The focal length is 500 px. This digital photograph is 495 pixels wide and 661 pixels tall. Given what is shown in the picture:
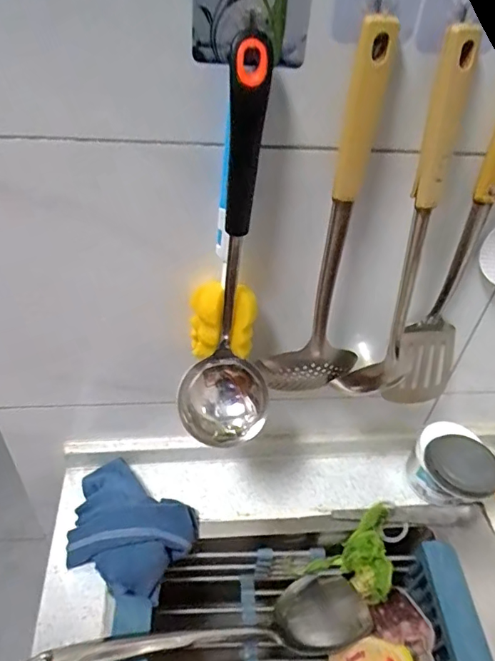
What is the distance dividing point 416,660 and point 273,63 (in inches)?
23.30

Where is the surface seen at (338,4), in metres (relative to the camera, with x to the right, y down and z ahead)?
(0.058, -0.208, 0.321)

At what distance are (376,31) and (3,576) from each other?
154.0cm

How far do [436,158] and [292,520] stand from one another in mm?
430

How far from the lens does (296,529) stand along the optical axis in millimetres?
595

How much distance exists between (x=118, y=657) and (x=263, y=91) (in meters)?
0.496

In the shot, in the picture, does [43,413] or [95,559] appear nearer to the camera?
[95,559]

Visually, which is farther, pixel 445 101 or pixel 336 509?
pixel 336 509

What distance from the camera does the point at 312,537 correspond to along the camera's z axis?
59.4cm

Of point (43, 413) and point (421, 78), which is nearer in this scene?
point (421, 78)

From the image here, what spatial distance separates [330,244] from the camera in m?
0.413

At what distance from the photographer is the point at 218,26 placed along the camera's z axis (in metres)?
0.320

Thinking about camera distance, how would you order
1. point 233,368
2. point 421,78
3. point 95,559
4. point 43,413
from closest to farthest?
point 421,78, point 233,368, point 95,559, point 43,413

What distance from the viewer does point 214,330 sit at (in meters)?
0.449

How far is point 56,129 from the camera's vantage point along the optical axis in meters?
0.346

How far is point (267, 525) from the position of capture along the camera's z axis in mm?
592

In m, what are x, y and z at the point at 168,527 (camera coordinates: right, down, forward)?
(-0.084, 0.209, 0.533)

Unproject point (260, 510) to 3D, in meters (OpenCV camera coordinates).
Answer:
(0.016, 0.215, 0.601)

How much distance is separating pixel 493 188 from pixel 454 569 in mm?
420

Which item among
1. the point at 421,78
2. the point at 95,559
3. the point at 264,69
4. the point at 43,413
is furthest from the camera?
the point at 43,413

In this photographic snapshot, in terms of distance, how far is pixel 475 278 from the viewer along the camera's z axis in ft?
1.581

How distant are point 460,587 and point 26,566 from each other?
1223 mm

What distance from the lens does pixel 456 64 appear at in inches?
12.92
